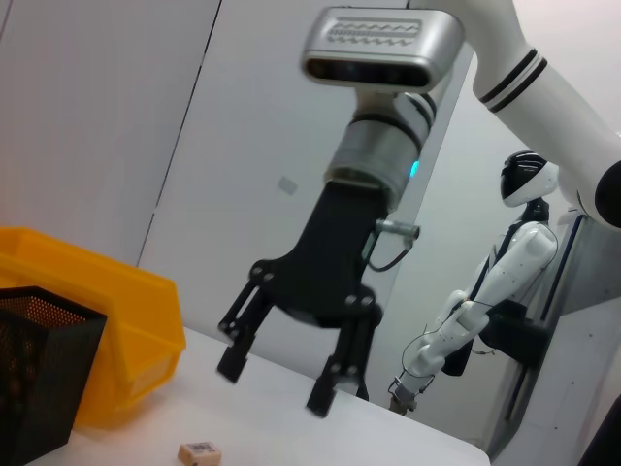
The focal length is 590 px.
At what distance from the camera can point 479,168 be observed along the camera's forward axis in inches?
104.66

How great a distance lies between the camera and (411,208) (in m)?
0.932

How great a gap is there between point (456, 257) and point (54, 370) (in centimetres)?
240.0

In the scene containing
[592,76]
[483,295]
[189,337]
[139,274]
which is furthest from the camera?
[592,76]

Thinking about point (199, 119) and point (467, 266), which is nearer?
point (199, 119)

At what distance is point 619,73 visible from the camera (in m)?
2.582

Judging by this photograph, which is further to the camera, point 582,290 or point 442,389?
point 442,389

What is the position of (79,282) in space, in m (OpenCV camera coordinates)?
(-0.246, 0.050, 0.651)

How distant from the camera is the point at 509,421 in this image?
2150 mm

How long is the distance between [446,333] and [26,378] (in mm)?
1827

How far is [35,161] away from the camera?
67.5 cm

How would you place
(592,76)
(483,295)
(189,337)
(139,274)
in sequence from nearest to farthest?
1. (139,274)
2. (189,337)
3. (483,295)
4. (592,76)

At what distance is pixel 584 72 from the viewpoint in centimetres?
259.7

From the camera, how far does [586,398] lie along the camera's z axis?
2076 mm

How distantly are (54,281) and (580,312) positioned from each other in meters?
1.963

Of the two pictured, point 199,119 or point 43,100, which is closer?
point 43,100

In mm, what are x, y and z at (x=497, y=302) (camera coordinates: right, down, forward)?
(660, 228, 2034)

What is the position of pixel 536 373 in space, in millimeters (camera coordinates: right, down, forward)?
(821, 487, 2113)

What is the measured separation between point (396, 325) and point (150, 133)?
6.652 ft

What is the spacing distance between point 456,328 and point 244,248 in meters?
1.309

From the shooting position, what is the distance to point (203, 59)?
0.962 meters

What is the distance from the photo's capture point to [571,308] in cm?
207.8

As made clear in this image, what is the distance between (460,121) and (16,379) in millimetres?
2506
